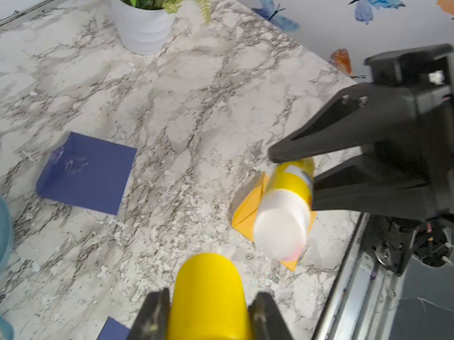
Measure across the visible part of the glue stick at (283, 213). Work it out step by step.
Actual span ≈ 5.3 cm
Edges: (276, 259), (291, 162)
Span in pixels = √((291 − 276)² + (259 − 162)²) = 98 px
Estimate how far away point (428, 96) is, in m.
0.16
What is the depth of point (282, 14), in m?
0.82
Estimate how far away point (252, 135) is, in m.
0.58
